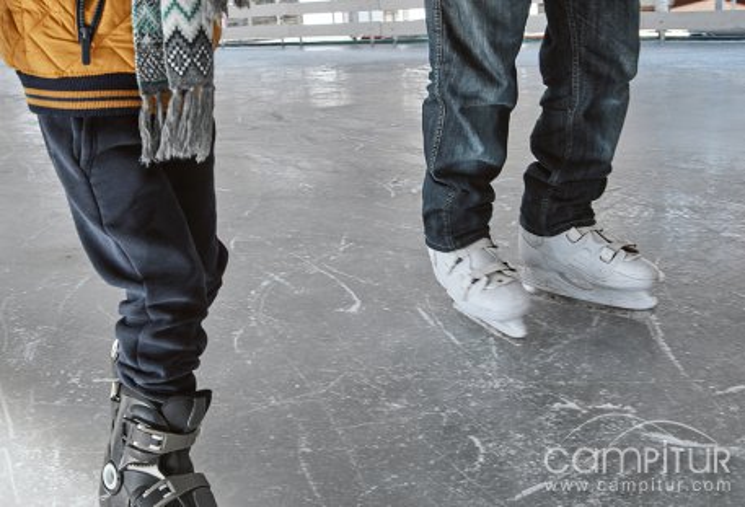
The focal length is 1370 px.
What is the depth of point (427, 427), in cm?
227.3
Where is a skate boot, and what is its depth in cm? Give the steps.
Pixel: (589, 268)
Endpoints: (519, 250), (661, 281)
Span in the image = √((661 − 519)² + (281 − 250)²) = 145 px
True span ≈ 29.4 cm
Depth = focal length × true span ÷ span in the image = 1370 × 29.4 ÷ 145 = 277.8 cm
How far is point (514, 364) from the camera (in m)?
2.49
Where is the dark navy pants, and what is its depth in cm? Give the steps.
Pixel: (144, 243)
Endpoints: (101, 119), (193, 390)
Span in the image = √((193 − 101)² + (390 − 119)²) = 286 px
True span ≈ 40.6 cm
Depth = focal length × true span ÷ span in the image = 1370 × 40.6 ÷ 286 = 194.5 cm
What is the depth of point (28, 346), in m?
2.64
